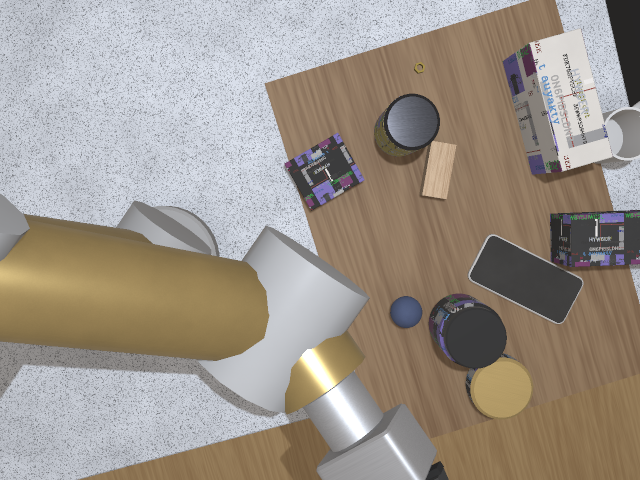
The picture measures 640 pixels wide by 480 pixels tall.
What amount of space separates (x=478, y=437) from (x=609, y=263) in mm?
846

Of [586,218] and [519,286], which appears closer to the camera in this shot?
[586,218]

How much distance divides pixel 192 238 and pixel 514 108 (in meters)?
0.462

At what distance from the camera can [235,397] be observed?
888mm

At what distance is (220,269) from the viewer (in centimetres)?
49.2

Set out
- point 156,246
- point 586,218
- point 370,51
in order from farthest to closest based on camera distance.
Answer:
point 370,51
point 586,218
point 156,246

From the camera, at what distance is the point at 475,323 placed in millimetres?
781

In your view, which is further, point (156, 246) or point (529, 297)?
point (529, 297)

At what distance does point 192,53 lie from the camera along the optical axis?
855 mm

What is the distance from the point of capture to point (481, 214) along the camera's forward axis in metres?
0.873

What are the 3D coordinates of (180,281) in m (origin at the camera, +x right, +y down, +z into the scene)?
(-0.101, 0.030, 0.463)

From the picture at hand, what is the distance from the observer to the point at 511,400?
2.809ft

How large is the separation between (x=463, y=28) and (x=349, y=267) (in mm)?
355

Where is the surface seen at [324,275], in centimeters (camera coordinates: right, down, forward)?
(0.4, 2.8, 49.9)

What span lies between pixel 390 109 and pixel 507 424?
1.051 meters

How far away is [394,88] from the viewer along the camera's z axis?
33.86 inches

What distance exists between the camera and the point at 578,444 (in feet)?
5.033
